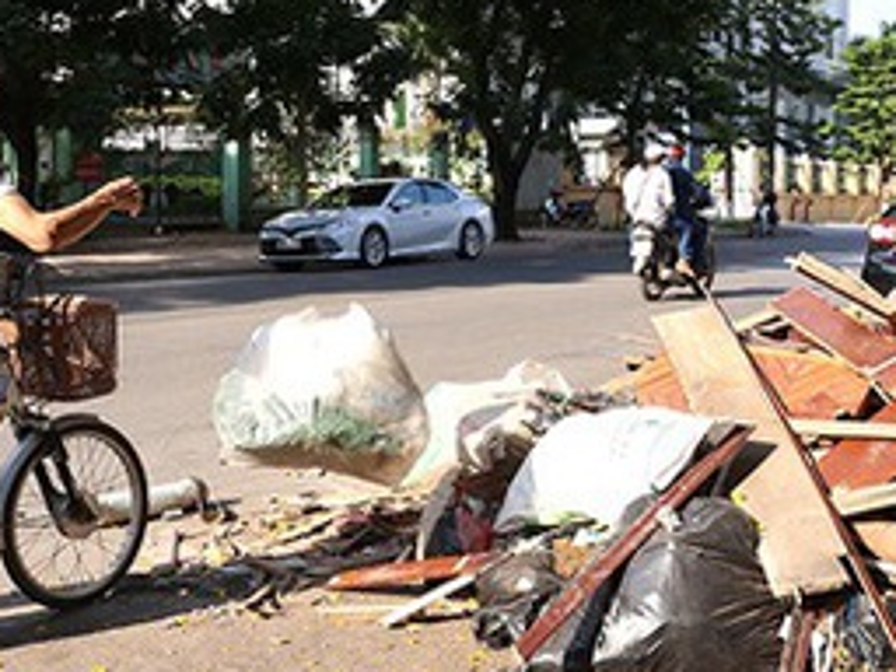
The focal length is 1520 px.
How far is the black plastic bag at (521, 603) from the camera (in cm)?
476.2
